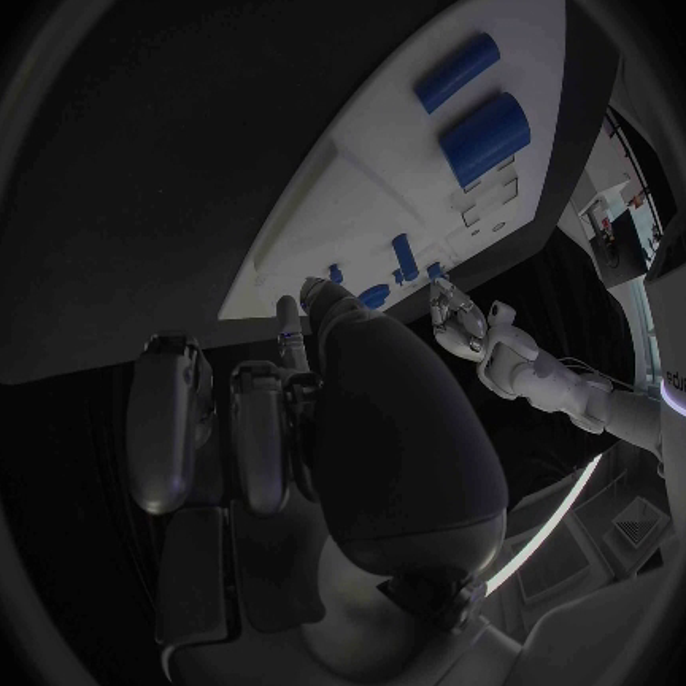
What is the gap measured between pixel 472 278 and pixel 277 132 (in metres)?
0.603

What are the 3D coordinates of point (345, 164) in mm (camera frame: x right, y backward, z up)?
(2, -110, 85)

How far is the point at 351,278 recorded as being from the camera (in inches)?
10.29

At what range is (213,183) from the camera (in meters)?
0.107

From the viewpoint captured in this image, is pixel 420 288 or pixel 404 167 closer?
pixel 404 167

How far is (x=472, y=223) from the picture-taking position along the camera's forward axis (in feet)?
0.666

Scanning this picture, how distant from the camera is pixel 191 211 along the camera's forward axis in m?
0.115

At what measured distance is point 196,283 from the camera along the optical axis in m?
0.178

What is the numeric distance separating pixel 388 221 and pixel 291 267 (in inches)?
3.70

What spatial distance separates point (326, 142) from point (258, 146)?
0.041m

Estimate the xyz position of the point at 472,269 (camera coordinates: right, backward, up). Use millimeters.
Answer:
(315, -454, 145)

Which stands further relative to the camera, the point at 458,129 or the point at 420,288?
the point at 420,288

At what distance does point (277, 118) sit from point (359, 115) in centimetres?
4.6

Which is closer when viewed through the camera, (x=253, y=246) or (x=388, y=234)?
(x=253, y=246)

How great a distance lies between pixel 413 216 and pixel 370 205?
0.187 feet

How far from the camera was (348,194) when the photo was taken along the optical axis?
13.4cm

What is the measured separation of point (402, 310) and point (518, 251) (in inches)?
14.14

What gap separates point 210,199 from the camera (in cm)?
11.5

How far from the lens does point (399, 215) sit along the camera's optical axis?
0.175m

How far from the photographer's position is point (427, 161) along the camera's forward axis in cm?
13.8

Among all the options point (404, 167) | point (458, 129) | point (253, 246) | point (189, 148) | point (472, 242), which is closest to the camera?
point (189, 148)

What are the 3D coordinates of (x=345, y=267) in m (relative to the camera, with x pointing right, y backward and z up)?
(0.003, -0.227, 0.066)

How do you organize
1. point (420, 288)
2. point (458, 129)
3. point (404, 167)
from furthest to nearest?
1. point (420, 288)
2. point (404, 167)
3. point (458, 129)
